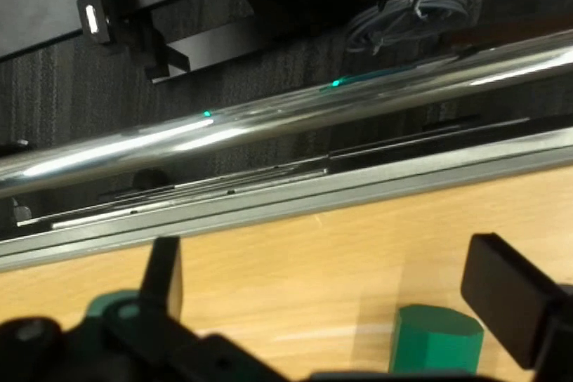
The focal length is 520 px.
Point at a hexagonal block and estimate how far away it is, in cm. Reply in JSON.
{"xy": [437, 341], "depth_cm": 23.1}
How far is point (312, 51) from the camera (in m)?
0.969
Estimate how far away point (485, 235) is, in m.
0.155
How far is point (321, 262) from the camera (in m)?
0.270
